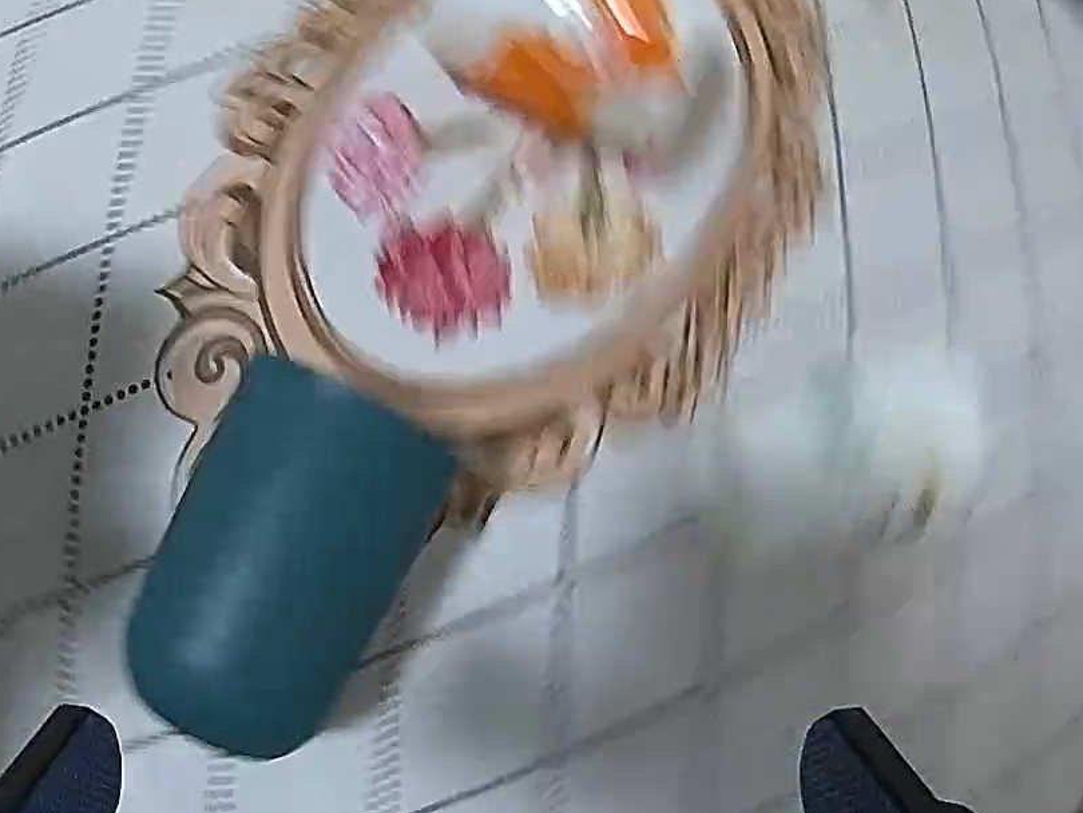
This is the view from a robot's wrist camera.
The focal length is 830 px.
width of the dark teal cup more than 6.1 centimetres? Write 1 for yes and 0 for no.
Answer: 1
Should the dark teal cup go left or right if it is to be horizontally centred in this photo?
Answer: right
